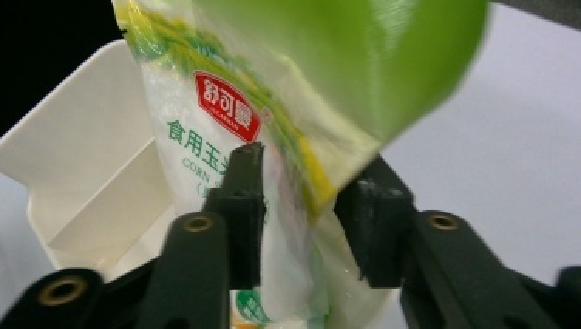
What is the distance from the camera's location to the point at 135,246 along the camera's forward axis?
25.7 cm

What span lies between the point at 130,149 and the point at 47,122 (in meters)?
0.06

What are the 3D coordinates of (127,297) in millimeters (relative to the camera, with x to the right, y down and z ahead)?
(-31, 25, 63)

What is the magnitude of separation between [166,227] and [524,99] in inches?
11.06

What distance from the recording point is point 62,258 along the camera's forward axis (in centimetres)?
21.2

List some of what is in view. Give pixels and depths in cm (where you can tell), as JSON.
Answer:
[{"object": "bag", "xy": [220, 115]}, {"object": "tray", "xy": [71, 161], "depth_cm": 24.8}]

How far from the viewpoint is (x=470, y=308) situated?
0.05 m

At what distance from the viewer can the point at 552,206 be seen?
0.671ft

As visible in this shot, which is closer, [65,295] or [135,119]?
[65,295]

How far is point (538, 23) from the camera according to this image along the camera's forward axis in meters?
0.27

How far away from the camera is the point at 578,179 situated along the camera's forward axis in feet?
0.68

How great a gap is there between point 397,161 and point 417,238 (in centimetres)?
18.0

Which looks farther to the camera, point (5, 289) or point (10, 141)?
point (5, 289)

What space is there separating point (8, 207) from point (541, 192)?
442 millimetres

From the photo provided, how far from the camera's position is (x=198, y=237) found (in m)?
0.07

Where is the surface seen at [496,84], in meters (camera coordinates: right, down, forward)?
(0.153, -0.060, 0.251)

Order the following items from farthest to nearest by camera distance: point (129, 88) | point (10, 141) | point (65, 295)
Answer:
1. point (129, 88)
2. point (10, 141)
3. point (65, 295)

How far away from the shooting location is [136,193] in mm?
233
